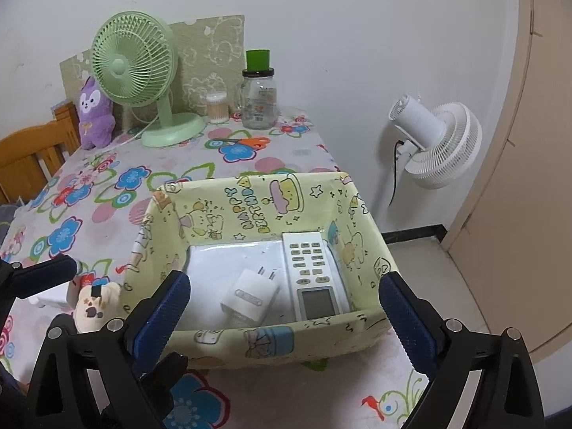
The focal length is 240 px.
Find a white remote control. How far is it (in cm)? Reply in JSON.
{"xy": [313, 285], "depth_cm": 22.1}
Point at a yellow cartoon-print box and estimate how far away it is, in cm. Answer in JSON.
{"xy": [249, 208], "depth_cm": 24.7}
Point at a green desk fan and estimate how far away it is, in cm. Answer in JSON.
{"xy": [135, 52], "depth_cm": 31.4}
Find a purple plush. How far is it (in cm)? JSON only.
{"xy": [96, 118], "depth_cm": 47.5}
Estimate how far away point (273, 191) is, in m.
0.240
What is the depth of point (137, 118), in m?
0.597
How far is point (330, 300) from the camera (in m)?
0.210
